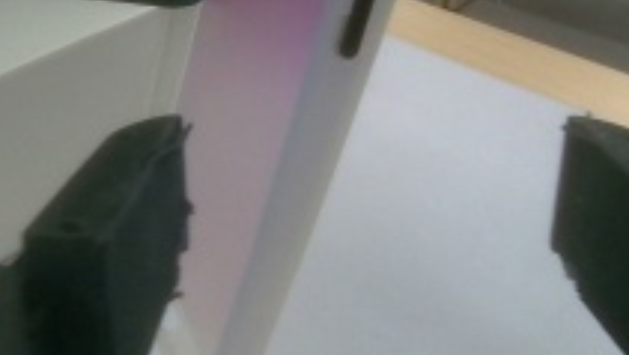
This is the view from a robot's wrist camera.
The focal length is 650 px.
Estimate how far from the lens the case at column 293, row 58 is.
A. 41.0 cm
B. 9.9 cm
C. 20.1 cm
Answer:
B. 9.9 cm
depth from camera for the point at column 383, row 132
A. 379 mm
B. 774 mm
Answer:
A. 379 mm
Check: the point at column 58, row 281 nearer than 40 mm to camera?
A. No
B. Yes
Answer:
A. No
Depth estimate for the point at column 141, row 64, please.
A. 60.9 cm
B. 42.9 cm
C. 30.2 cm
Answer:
C. 30.2 cm
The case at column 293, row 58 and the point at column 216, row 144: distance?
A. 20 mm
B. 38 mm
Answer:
B. 38 mm
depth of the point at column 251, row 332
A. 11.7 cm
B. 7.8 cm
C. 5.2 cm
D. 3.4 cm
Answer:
A. 11.7 cm
